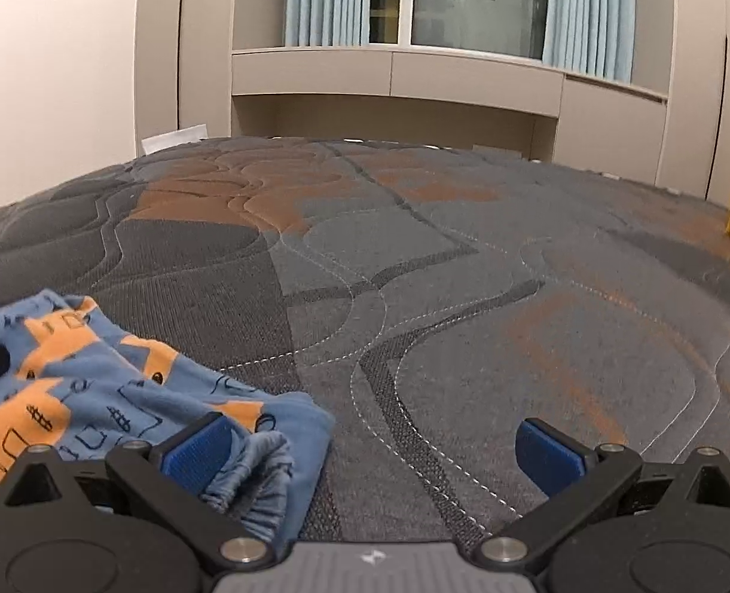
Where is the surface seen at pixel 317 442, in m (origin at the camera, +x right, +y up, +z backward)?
(-0.018, -0.056, -0.162)

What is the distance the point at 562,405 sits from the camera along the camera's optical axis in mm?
219

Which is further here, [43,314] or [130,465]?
[43,314]

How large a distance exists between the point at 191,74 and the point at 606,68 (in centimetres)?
191.4

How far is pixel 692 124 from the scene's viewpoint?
52.60 inches

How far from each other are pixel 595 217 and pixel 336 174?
435 millimetres

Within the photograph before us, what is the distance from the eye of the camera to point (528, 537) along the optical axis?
0.06 m

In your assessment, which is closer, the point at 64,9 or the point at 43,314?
the point at 43,314

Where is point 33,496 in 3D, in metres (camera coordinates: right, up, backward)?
(-0.068, -0.040, -0.065)

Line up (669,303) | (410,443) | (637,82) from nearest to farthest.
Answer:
(410,443)
(669,303)
(637,82)

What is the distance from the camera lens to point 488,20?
1.96 meters

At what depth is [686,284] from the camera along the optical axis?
15.64 inches

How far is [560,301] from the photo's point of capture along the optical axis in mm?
336

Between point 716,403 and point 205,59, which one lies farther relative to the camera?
point 205,59

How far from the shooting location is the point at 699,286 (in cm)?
39.6

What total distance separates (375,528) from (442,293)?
0.722 ft

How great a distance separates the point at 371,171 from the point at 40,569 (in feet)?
2.58

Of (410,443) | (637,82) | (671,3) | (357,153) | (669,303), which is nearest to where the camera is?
(410,443)

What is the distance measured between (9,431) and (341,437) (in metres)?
0.14

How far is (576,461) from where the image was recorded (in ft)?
0.29

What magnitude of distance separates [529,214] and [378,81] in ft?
4.07

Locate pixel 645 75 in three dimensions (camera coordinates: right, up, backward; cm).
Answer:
(124.6, 100.9, -150.7)

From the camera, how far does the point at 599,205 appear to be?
70.7cm
